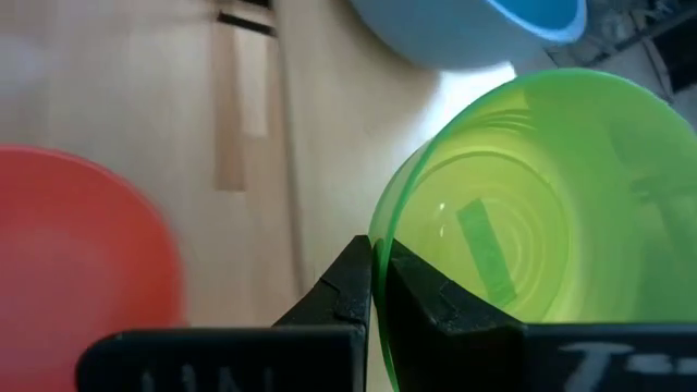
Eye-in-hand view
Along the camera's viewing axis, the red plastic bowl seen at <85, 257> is 20.5 cm out.
